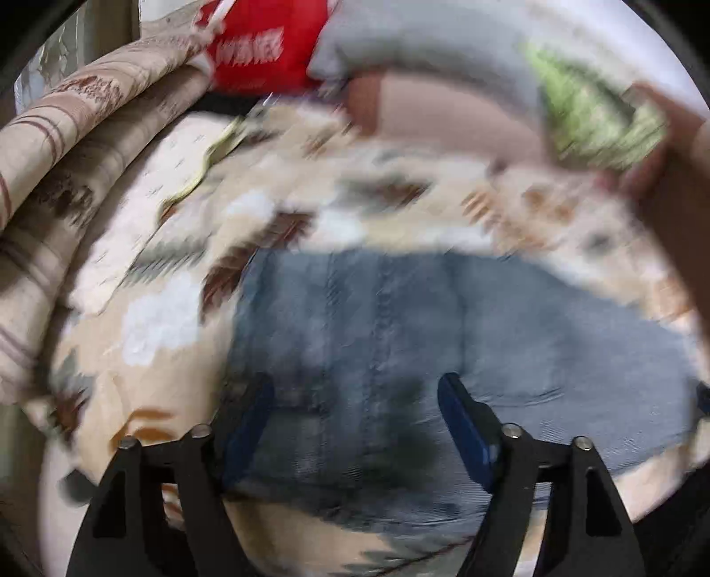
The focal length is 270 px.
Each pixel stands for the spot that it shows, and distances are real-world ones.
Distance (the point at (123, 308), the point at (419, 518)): 301 mm.
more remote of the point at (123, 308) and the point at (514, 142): The point at (514, 142).
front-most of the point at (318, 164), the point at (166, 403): The point at (166, 403).
